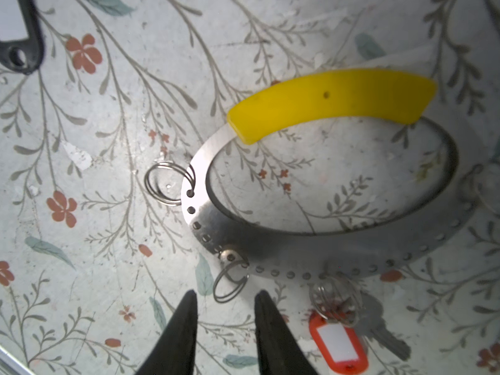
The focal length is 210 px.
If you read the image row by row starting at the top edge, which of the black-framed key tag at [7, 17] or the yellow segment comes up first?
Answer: the black-framed key tag
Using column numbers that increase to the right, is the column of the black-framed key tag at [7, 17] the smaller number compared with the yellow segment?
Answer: yes
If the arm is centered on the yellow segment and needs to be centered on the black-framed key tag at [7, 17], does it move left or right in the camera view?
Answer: left
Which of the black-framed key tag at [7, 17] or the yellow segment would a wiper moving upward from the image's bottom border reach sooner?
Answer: the yellow segment
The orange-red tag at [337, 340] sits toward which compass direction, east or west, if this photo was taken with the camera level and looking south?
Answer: west
